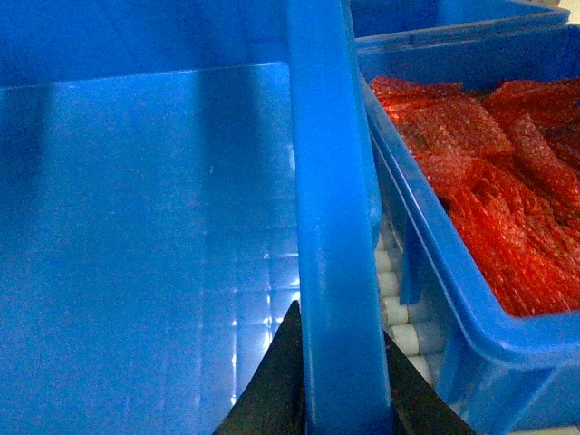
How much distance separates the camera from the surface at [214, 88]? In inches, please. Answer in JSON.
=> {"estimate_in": 12}
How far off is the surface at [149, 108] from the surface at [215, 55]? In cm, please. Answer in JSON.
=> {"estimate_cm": 7}
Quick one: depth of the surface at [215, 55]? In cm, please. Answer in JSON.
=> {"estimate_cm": 30}
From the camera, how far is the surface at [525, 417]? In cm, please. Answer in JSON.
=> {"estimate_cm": 24}
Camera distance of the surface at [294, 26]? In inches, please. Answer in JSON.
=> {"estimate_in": 4}
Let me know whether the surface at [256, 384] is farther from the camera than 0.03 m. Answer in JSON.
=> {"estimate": true}
